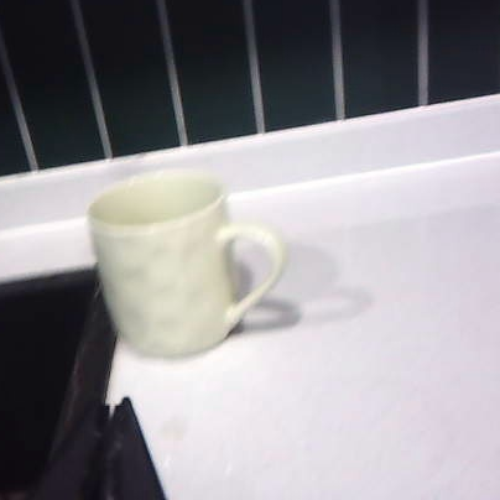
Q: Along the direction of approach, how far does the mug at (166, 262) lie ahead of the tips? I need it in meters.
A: 0.189 meters.
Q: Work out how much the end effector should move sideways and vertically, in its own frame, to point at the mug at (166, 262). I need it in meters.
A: Right by 0.003 meters, then down by 0.113 meters.
